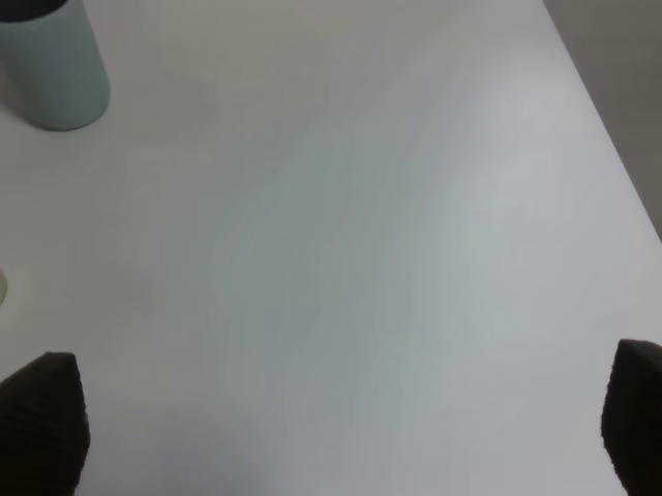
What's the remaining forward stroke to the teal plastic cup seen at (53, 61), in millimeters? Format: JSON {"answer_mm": 314}
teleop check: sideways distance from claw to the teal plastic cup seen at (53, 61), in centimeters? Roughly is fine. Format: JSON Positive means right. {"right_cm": -17}
